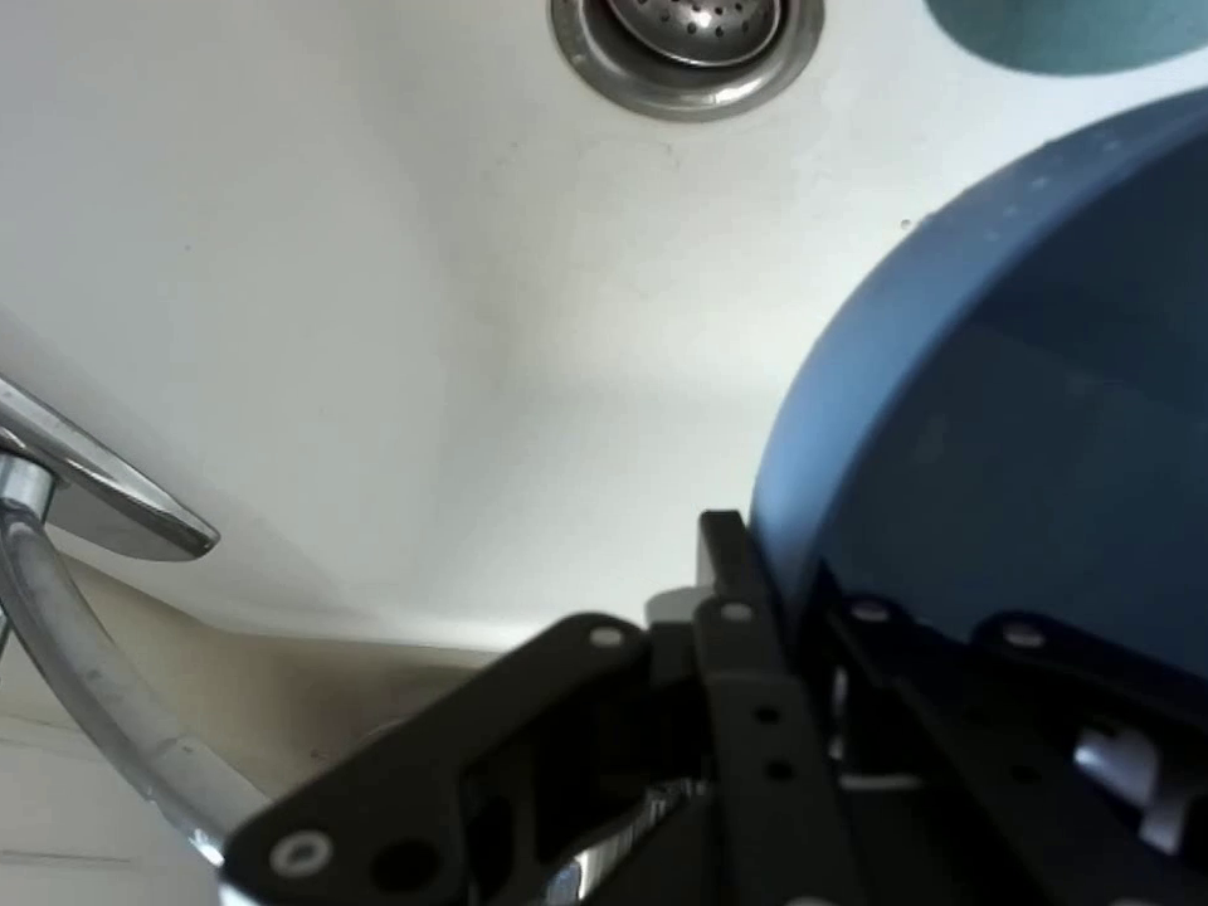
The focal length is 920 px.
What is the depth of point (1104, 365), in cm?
18.2
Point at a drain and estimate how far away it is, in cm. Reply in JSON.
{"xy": [688, 61], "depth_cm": 43.6}
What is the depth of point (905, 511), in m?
0.187
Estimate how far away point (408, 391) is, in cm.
57.2
